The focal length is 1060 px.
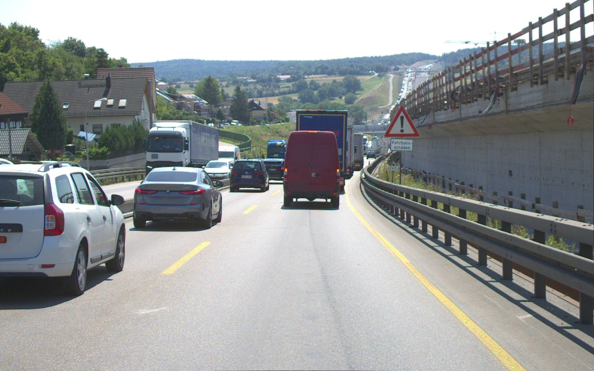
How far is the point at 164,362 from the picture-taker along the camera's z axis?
8094 mm

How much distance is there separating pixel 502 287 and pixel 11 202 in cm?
613

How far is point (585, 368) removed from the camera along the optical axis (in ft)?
26.5

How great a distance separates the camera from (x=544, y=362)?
26.9ft

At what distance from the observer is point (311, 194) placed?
1411 inches

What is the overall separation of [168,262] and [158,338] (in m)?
7.16

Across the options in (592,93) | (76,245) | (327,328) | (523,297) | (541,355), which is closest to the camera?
(541,355)

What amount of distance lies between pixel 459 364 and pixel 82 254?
525 centimetres

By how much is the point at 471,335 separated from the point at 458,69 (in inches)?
1399

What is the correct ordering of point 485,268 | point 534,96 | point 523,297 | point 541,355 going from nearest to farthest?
point 541,355, point 523,297, point 485,268, point 534,96

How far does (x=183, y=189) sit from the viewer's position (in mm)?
23475

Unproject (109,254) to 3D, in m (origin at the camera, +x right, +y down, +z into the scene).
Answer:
(-2.37, 0.92, 13.49)

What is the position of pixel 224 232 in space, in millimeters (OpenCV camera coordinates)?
(-1550, 1103, 23271)

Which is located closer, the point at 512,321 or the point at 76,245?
the point at 512,321

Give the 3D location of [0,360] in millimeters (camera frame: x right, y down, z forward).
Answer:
(-2272, 1368, 8172)

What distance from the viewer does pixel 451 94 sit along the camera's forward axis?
156 feet

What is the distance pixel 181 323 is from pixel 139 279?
12.9 ft

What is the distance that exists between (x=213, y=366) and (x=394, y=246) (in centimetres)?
1189

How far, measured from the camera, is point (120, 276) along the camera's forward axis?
1420 cm

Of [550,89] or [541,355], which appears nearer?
[541,355]

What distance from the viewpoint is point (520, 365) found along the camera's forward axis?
811 centimetres

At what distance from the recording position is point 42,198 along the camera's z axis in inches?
434

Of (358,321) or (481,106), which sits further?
(481,106)
